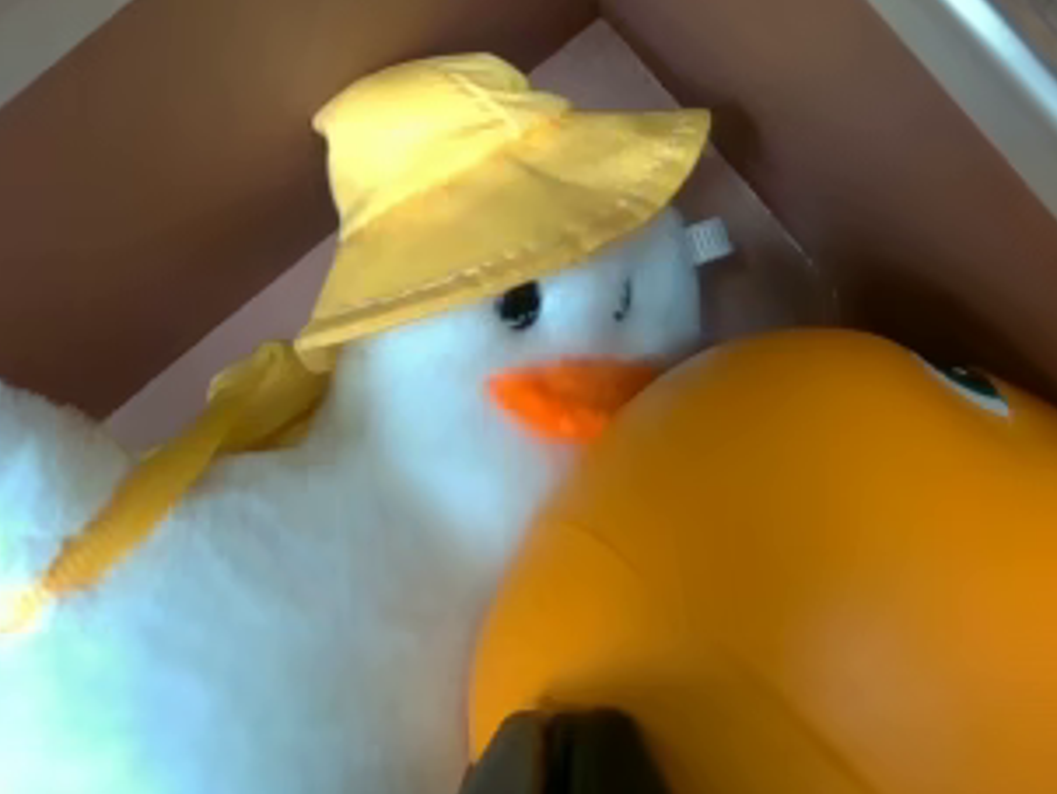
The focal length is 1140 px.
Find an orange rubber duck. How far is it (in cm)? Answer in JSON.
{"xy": [852, 575], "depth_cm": 10.1}
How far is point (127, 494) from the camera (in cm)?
12.0
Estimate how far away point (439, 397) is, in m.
0.130
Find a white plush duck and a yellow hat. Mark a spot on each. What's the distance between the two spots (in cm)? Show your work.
White plush duck: at (89, 788), depth ≈ 10.7 cm
Yellow hat: at (495, 180), depth ≈ 13.2 cm
Offset across the image ≈ 7.2 cm
Depth offset = 13.2 − 10.7 = 2.5 cm
Total distance = √(offset across the image² + depth offset²) = √(7.2² + 2.5²) = 7.6 cm
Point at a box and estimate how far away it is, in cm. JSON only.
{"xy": [36, 194], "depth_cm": 11.1}
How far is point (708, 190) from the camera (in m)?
0.164
